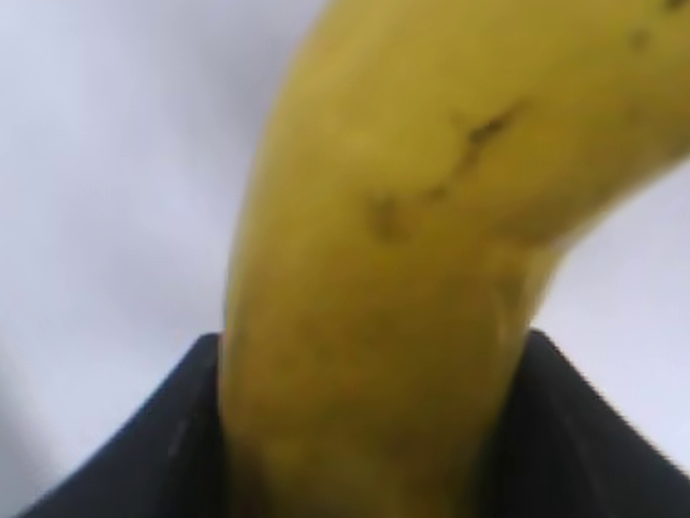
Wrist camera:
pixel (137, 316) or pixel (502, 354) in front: pixel (502, 354)
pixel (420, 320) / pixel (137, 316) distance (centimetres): 14.6
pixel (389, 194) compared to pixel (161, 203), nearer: pixel (389, 194)
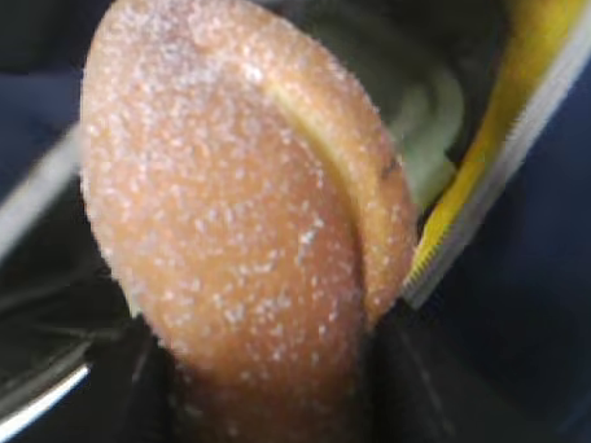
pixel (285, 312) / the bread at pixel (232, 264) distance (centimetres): 1.0
